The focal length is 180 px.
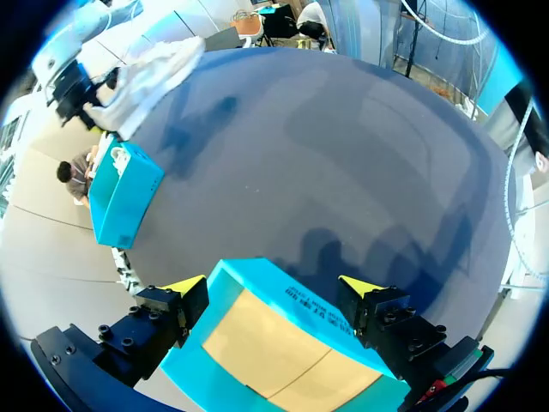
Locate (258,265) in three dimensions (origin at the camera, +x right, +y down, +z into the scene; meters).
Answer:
(-0.022, 0.085, 0.269)

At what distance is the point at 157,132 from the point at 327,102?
0.645 metres

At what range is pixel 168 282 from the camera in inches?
15.71

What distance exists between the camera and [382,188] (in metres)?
0.298

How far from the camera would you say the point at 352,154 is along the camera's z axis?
331 millimetres

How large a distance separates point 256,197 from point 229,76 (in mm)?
509

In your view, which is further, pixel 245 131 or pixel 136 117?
pixel 245 131

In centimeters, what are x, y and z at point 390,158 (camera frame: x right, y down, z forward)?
(24.0, -10.6, 30.3)

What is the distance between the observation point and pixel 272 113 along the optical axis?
41.4cm

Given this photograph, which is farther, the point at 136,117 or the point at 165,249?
the point at 165,249

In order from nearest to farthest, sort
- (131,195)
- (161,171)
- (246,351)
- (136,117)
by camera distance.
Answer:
(136,117)
(246,351)
(131,195)
(161,171)

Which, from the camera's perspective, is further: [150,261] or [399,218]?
[150,261]

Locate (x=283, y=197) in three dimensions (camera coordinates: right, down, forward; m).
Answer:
(0.021, -0.024, 0.355)

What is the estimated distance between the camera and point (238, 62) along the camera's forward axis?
545mm

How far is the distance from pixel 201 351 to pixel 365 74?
0.858 meters

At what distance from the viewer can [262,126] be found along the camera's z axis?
413 millimetres

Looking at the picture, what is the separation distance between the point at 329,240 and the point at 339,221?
0.130 ft

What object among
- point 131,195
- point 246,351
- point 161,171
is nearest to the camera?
point 246,351

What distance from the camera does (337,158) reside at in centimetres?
33.9

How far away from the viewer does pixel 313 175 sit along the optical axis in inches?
13.62

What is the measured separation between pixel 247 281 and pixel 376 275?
8.91 inches

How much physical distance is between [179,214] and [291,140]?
0.333m

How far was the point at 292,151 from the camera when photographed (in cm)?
37.3
